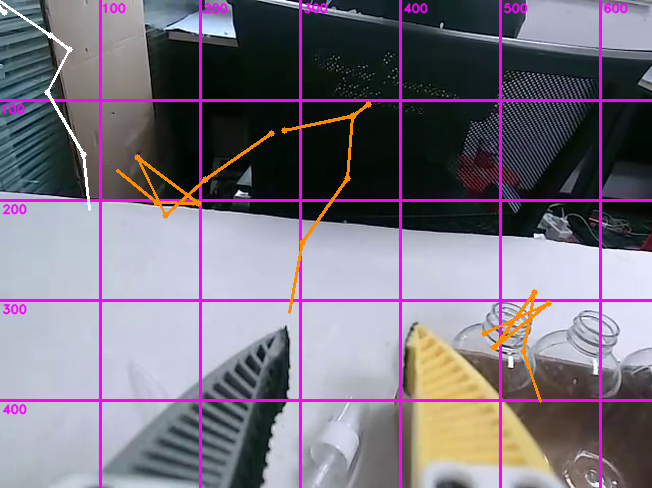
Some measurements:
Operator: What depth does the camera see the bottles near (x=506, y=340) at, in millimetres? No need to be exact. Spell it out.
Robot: two hundred nineteen millimetres
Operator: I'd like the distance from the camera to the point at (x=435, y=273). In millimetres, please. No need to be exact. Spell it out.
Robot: four hundred twenty-nine millimetres
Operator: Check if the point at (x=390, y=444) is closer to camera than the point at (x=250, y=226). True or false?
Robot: true
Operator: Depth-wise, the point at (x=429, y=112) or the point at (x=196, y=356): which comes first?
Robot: the point at (x=196, y=356)
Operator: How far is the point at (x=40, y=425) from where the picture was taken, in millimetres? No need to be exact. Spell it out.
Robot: two hundred sixty-three millimetres
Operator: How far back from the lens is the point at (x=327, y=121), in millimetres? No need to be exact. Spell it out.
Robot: six hundred millimetres
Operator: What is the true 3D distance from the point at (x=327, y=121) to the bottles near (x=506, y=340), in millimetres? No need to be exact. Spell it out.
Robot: four hundred forty-two millimetres
